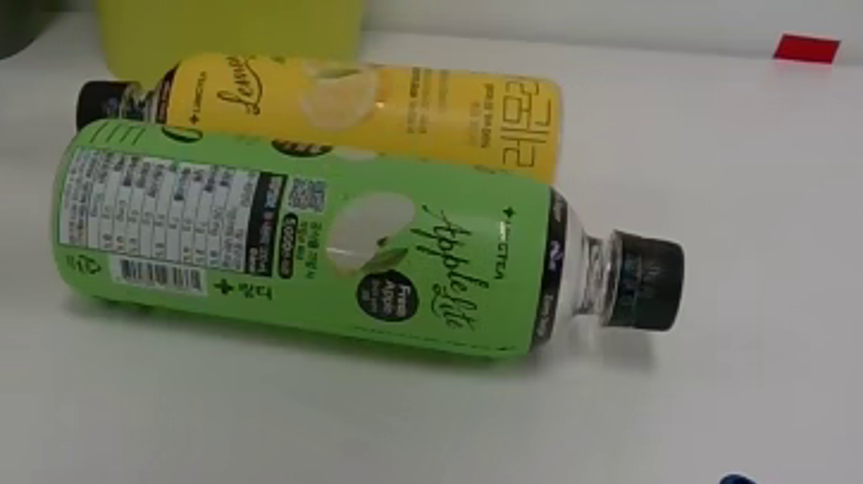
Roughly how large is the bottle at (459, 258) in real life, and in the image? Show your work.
Actual size ≈ 20.3 cm
Edges: (55, 198), (680, 292)
Size in the image = √((680 − 55)² + (292 − 198)²) = 632 px
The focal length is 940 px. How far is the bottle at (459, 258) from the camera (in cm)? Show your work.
Distance = focal length × actual size ÷ size in the image = 940 × 20.3 ÷ 632 = 30.2 cm
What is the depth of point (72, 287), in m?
0.323
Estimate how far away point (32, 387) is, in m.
0.292
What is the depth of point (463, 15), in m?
0.687
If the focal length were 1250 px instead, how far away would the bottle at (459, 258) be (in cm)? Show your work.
Distance = focal length × actual size ÷ size in the image = 1250 × 20.3 ÷ 632 = 40.2 cm
